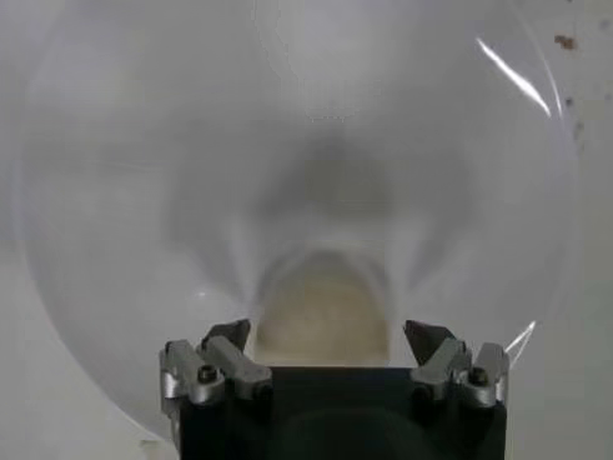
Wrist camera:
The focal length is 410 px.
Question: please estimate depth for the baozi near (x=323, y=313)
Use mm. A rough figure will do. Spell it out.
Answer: Two hundred fifty millimetres.

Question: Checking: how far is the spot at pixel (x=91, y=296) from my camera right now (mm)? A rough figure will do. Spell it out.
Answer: Two hundred thirty-four millimetres.

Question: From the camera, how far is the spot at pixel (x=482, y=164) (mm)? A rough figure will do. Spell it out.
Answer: Two hundred fifty-four millimetres.

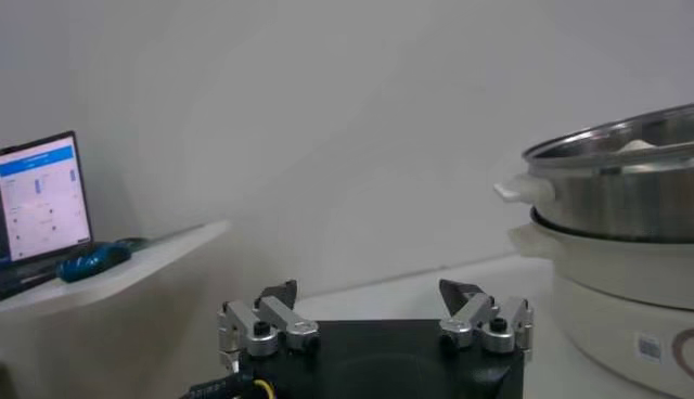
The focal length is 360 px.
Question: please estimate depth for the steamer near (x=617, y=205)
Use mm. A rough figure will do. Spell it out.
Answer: Two hundred eighty-six millimetres.

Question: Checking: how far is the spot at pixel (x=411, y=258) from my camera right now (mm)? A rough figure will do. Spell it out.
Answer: Seven hundred twenty-nine millimetres.

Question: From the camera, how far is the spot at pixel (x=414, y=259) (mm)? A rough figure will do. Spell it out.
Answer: Seven hundred twenty-eight millimetres.

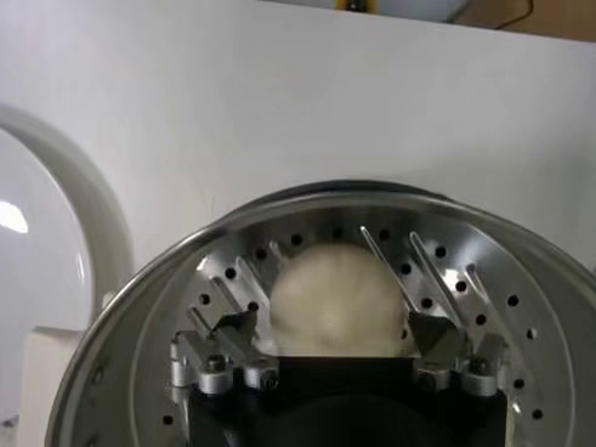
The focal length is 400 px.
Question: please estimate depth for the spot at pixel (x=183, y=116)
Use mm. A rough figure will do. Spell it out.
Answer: Three hundred seventy-six millimetres.

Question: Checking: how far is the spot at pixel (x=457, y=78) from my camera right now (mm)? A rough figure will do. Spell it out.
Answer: Three hundred fifty-seven millimetres.

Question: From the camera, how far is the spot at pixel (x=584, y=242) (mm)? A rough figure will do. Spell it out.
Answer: Three hundred sixty-eight millimetres.

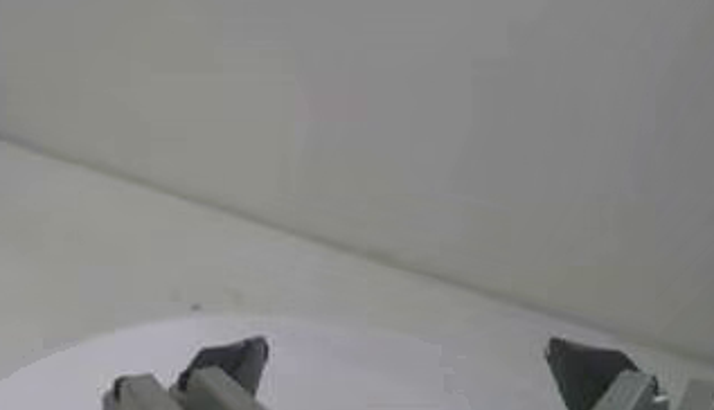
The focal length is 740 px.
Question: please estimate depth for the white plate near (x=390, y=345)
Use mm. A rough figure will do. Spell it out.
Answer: Three hundred ninety-six millimetres.

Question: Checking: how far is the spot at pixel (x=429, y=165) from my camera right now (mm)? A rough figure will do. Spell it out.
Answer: Five hundred twenty-one millimetres.

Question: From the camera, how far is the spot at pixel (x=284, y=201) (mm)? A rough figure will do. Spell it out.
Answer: Five hundred fifty-six millimetres.

